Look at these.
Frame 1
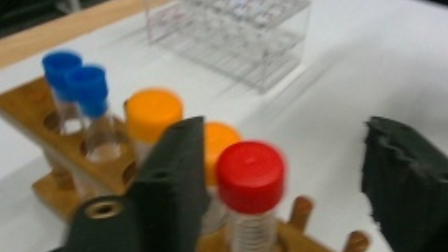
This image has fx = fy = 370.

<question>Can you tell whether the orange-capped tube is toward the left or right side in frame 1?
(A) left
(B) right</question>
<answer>(A)</answer>
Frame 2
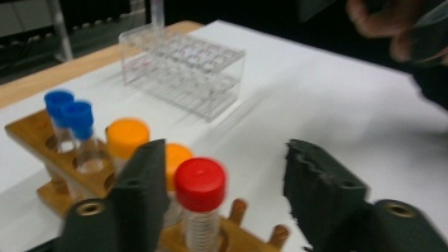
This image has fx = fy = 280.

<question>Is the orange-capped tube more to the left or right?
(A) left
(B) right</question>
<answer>(A)</answer>
